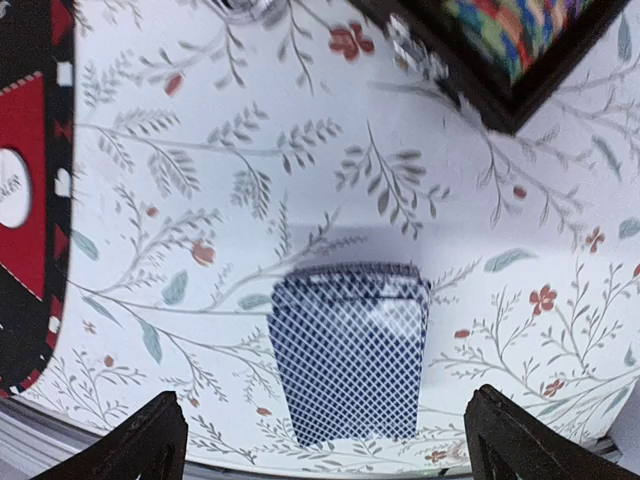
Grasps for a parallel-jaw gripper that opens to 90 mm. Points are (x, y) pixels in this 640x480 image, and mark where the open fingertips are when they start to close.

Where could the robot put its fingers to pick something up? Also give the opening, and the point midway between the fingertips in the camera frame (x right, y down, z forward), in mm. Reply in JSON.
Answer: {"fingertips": [[265, 354], [431, 343]], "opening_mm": 82, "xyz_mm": [13, 54, 158]}

